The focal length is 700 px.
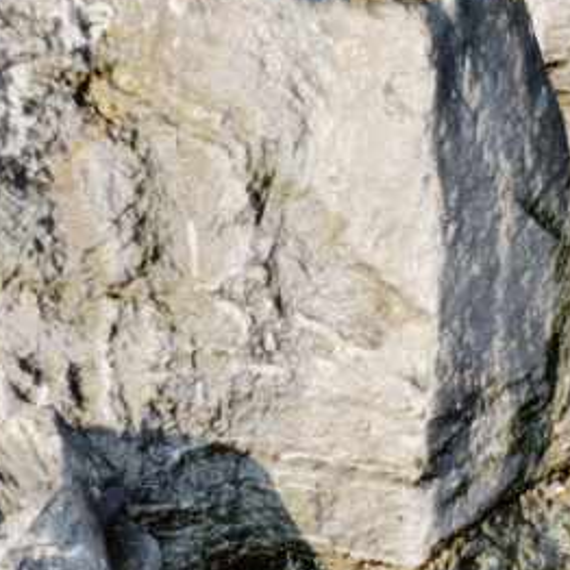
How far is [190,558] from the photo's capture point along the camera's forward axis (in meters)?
7.33

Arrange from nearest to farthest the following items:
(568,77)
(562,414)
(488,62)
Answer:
(488,62), (568,77), (562,414)

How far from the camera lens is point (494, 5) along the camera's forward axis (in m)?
5.71

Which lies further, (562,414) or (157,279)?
(562,414)

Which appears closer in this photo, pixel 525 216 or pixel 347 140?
pixel 347 140

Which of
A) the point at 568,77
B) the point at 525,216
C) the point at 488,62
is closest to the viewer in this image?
the point at 488,62

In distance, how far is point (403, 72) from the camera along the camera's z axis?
559 cm

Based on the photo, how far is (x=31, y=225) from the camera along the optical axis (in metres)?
6.03

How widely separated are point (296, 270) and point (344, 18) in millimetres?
2110

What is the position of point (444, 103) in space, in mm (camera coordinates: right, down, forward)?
(1197, -1432, 5706)

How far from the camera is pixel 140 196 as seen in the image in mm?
6163

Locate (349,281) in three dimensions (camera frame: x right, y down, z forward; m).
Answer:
(0.51, -0.04, 6.23)

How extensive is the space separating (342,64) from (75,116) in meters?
2.30

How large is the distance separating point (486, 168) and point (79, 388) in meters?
4.14

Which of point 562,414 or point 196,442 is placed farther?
point 562,414

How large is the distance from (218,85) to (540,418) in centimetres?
475

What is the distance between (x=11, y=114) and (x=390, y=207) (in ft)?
10.9

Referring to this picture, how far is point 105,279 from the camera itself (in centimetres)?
628

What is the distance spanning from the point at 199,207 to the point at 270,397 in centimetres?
197

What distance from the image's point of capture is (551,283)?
7094 millimetres

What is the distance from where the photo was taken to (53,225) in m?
6.06

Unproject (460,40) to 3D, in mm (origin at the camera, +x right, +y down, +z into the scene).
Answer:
(1296, -1898, 5640)

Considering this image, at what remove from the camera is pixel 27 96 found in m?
5.74
